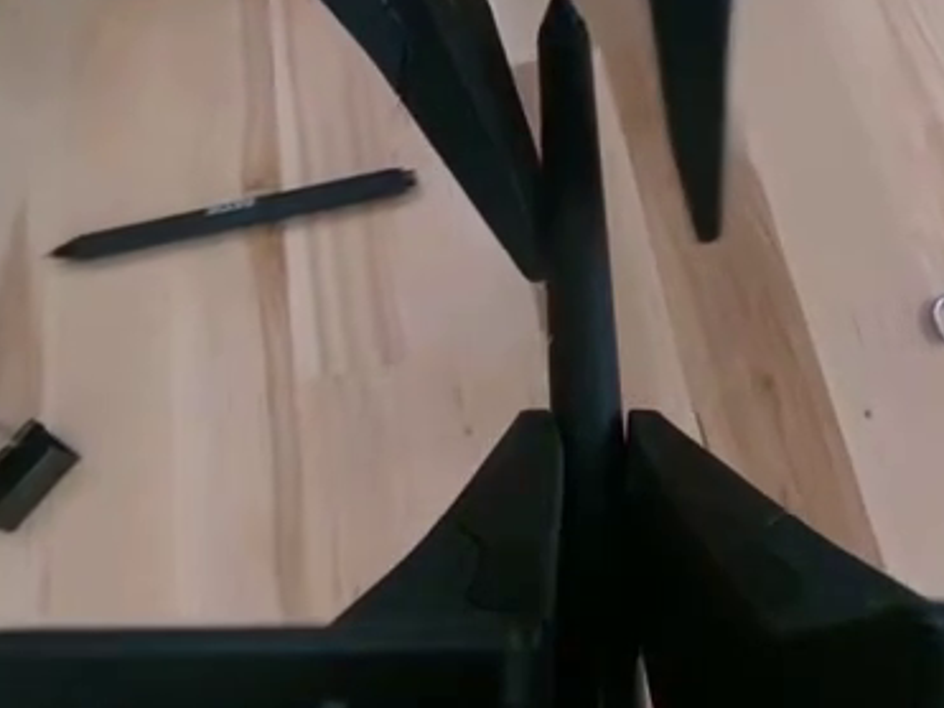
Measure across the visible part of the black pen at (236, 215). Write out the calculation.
Real size ≈ 14.1 cm
Edges: (51, 253), (415, 179)
Size in pixels = sqrt((415 - 51)^2 + (253 - 179)^2) = 371 px
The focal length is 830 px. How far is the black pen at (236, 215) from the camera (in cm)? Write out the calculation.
Distance from the camera = focal length * real size / size in pixels = 830 * 14.1 / 371 = 31.5 cm
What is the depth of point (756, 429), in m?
0.263
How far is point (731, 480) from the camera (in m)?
0.083
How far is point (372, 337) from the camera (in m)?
0.288
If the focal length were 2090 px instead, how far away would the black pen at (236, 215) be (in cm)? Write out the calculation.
Distance from the camera = focal length * real size / size in pixels = 2090 * 14.1 / 371 = 79.4 cm
